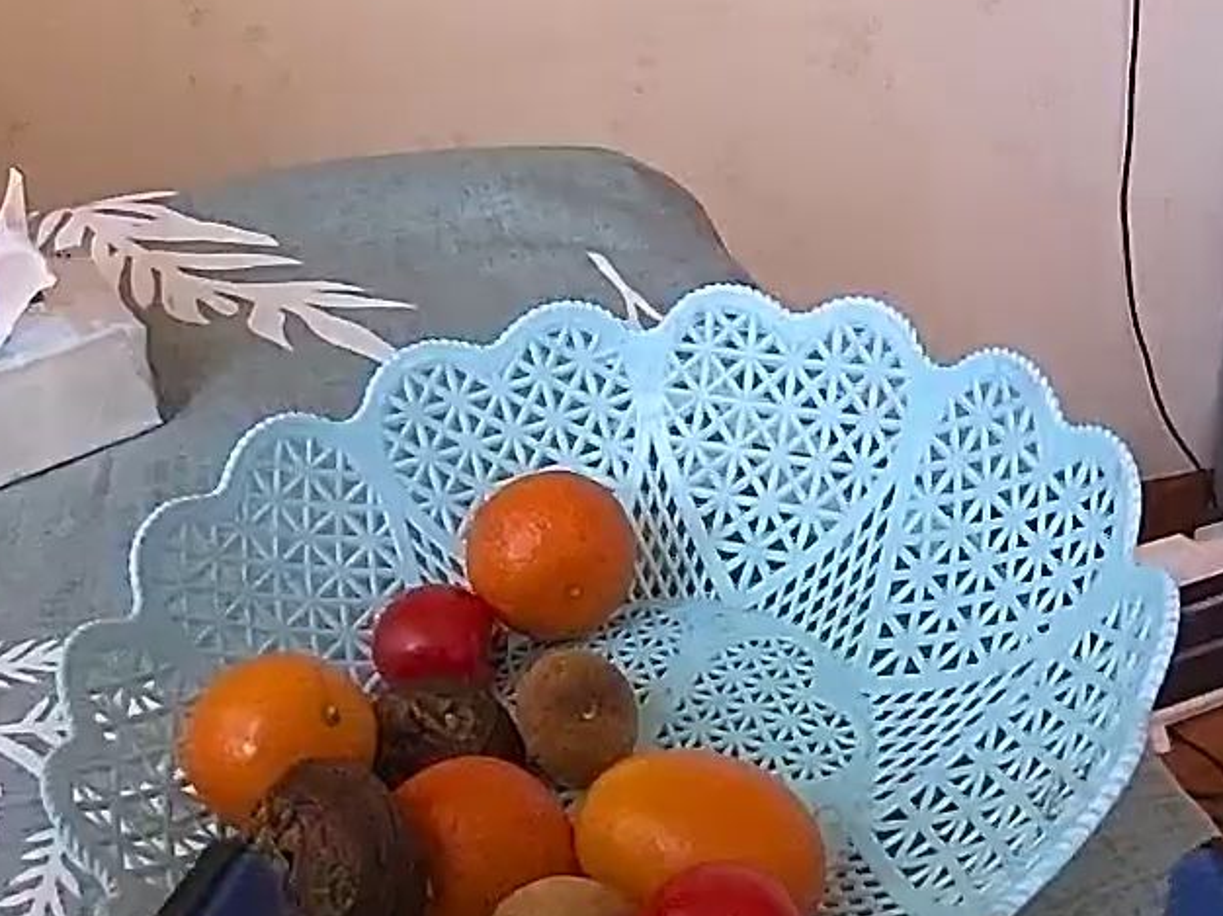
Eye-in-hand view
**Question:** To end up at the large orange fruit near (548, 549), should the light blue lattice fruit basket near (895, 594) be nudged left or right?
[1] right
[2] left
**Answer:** 2

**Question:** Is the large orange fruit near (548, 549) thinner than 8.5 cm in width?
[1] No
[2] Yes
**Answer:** 2

